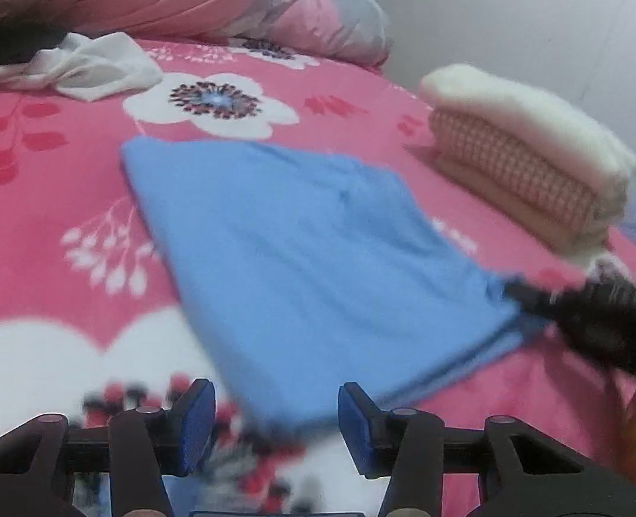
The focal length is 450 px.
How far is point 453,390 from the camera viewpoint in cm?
25.3

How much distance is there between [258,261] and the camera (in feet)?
0.972

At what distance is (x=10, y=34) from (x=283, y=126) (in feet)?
1.274

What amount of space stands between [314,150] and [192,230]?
0.260 metres

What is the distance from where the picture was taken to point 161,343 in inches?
8.70

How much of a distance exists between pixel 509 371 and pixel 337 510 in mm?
164

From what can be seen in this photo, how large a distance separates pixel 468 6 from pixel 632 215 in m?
1.134

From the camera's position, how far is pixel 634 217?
0.888 metres

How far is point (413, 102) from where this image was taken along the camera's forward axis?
0.945 meters

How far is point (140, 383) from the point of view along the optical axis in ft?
0.644

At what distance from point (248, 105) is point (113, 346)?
0.453m

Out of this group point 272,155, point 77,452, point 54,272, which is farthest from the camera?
point 272,155

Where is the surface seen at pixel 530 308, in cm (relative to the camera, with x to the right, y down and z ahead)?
(14.7, 3.2, 28.5)

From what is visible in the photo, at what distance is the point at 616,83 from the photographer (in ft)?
3.765

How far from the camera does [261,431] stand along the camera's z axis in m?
0.194

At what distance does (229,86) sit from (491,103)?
1.216 ft

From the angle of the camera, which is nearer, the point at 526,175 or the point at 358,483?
the point at 358,483

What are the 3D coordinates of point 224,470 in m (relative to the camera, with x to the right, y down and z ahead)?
(-0.039, 0.090, 0.173)

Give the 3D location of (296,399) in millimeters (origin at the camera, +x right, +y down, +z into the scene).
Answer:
(-10, 68, 211)

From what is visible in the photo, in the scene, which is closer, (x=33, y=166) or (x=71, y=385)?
(x=71, y=385)

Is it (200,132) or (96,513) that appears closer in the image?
(96,513)

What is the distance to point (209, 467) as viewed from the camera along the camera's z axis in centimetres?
17.2

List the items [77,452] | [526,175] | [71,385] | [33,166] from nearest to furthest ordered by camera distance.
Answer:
1. [77,452]
2. [71,385]
3. [33,166]
4. [526,175]
